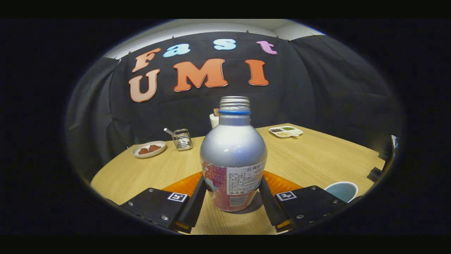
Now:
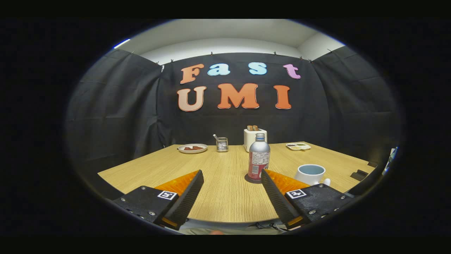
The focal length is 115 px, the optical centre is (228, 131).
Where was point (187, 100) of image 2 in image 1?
[140, 89]
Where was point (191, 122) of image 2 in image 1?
[146, 115]
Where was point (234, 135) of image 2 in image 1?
[199, 125]
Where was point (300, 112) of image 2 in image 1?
[280, 89]
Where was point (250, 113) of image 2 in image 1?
[216, 93]
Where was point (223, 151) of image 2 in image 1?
[186, 149]
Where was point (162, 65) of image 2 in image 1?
[119, 59]
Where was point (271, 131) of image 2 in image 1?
hidden
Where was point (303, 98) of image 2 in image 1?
[283, 73]
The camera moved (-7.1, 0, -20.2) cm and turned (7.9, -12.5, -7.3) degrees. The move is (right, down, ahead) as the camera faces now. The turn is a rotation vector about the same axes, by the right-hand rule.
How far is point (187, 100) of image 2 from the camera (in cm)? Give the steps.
Match in image 1: (140, 89)
Lens distortion: too large to triangulate
Depth by eye ~ 94.6 cm
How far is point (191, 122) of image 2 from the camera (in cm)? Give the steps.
Match in image 1: (146, 115)
Lens distortion: too large to triangulate
Depth by eye ~ 96.8 cm
